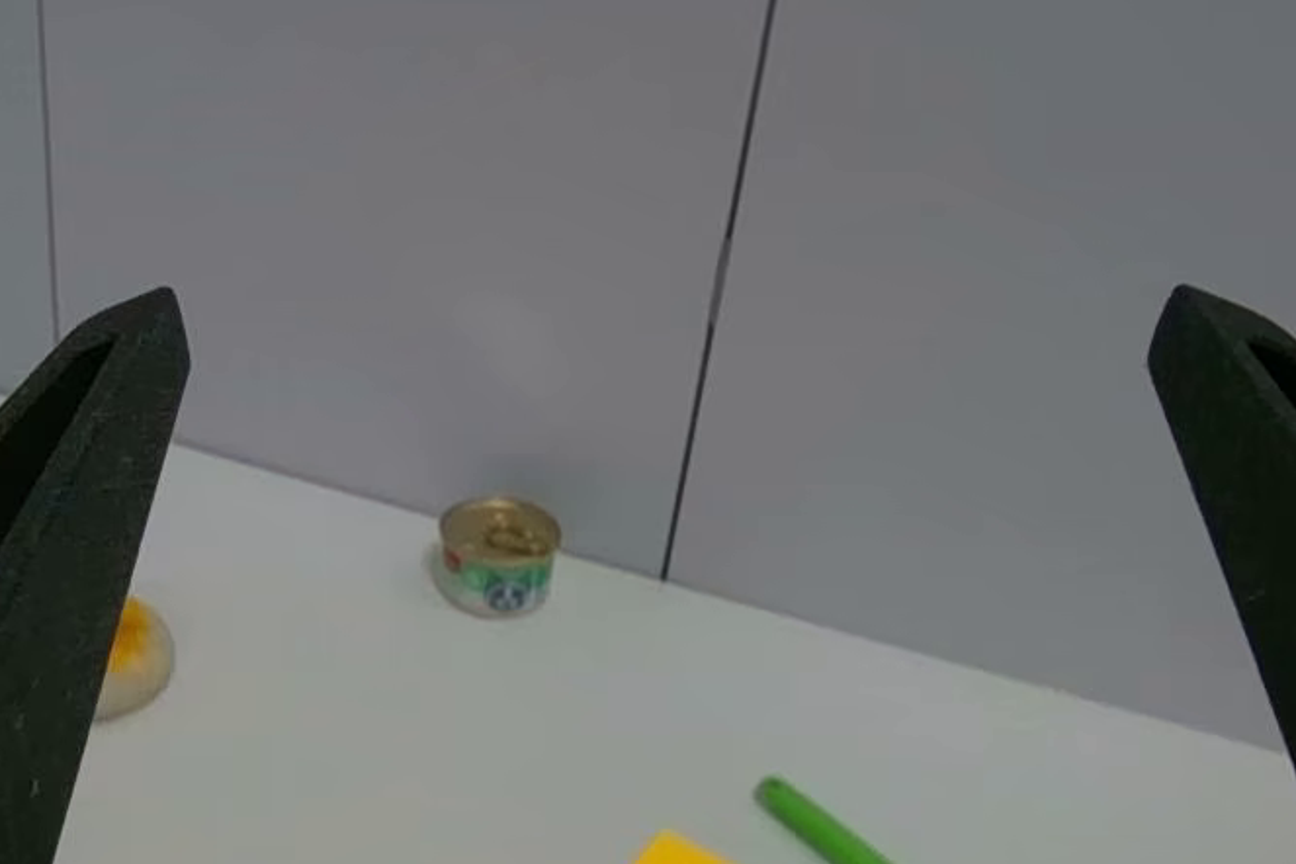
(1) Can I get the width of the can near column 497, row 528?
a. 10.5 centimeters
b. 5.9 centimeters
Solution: b
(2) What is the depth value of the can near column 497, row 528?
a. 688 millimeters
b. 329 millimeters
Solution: a
